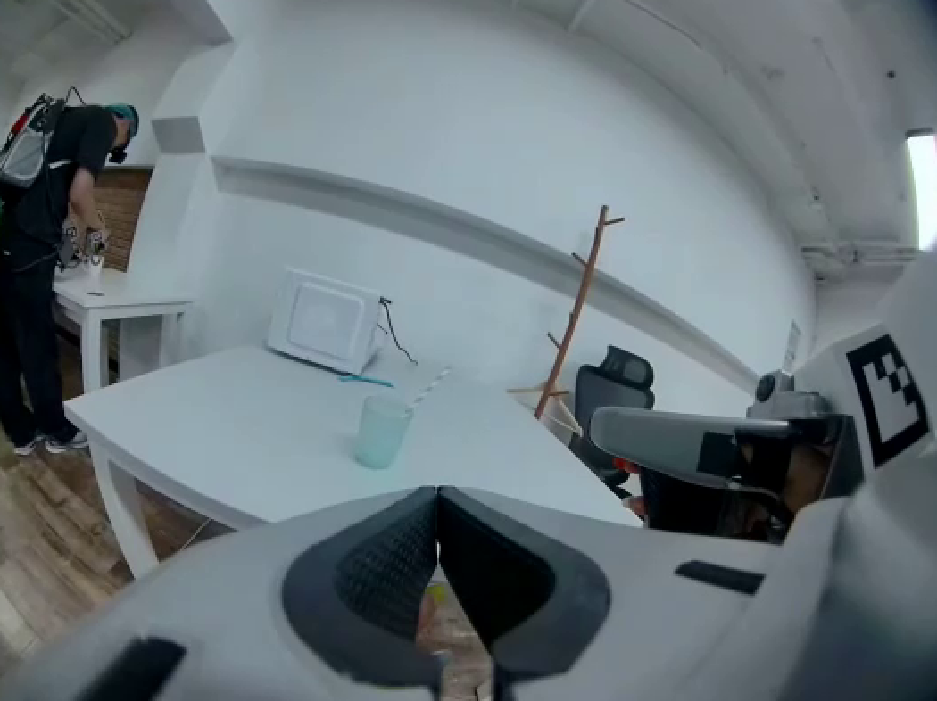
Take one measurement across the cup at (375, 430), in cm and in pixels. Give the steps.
Actual span ≈ 6.7 cm
Endpoints: (358, 427), (404, 436)
Span in pixels = sqrt((404 - 358)^2 + (436 - 427)^2) = 47 px
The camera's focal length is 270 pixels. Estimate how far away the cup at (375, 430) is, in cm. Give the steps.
Depth = focal length * actual span / span in pixels = 270 * 6.7 / 47 = 38.5 cm
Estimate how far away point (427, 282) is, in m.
1.29
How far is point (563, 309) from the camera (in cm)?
135.4
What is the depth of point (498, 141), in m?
1.06
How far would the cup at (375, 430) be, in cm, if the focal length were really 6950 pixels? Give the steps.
Depth = focal length * actual span / span in pixels = 6950 * 6.7 / 47 = 990.7 cm
